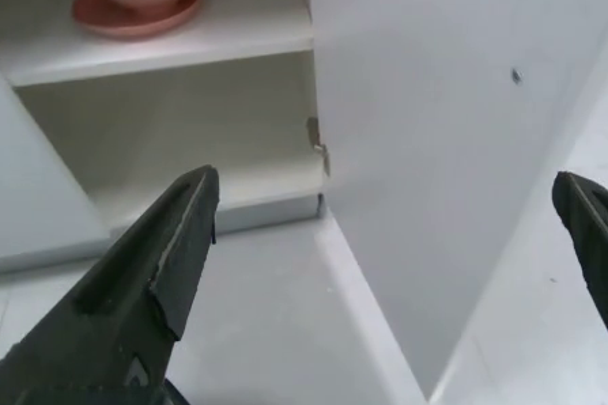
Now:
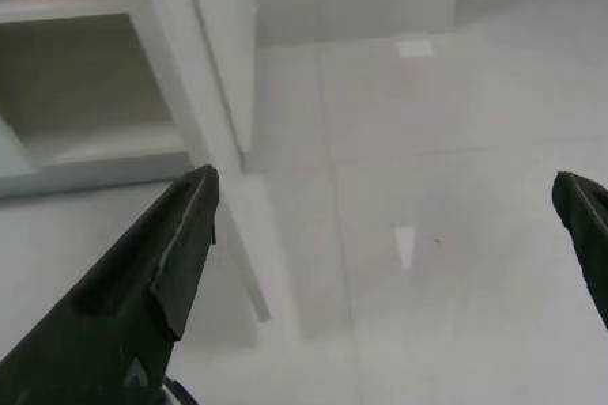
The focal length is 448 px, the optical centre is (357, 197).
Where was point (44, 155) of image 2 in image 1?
[117, 215]
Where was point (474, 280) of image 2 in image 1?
hidden
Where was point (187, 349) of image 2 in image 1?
out of view
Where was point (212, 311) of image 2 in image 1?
[338, 381]
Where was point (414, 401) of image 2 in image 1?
out of view
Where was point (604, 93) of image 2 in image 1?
out of view
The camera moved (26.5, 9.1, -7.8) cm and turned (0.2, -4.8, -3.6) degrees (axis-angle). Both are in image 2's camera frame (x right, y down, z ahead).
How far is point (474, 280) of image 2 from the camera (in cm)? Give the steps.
In image 1: hidden, so can't triangulate
Depth ≈ 82.1 cm
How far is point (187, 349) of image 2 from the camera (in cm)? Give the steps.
In image 1: out of view, so can't triangulate
Depth ≈ 73.2 cm
